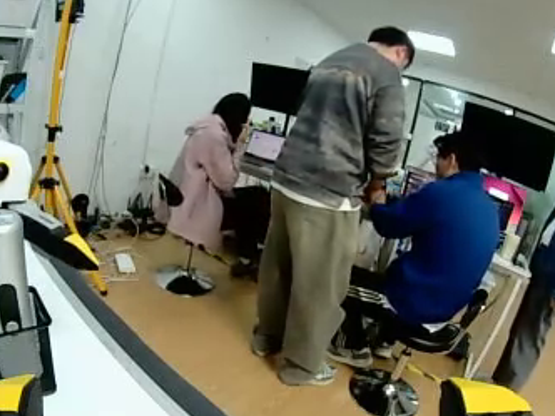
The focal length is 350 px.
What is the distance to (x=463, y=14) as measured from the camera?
9.505 feet

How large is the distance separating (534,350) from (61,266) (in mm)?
1824

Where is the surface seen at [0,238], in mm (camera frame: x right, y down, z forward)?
(-228, 21, 226)

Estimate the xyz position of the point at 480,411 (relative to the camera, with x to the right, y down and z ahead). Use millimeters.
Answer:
(54, 50, 68)

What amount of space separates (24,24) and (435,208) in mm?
2087

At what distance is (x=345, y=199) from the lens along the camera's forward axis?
1.24 meters

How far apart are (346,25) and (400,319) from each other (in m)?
4.43

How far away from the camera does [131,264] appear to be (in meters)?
2.07

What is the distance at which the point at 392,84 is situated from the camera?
1.14 m

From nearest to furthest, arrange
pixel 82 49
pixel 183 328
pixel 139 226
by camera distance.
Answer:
pixel 183 328 < pixel 82 49 < pixel 139 226

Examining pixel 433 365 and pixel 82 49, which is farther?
pixel 82 49

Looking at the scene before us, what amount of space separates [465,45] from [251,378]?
4.42 meters

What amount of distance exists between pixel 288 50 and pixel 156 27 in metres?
1.90

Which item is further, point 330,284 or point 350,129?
point 330,284

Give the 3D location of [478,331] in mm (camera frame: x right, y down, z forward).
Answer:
(1273, 733, 1838)

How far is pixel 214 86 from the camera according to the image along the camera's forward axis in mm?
3337

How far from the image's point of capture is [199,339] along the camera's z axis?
5.296ft

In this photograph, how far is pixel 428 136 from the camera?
4976 mm

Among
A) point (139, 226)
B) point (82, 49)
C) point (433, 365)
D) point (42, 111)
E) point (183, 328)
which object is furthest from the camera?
point (139, 226)

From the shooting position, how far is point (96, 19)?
2158 mm

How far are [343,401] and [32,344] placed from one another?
1.47 metres

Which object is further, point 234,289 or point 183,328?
point 234,289

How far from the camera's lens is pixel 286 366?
147.9 centimetres
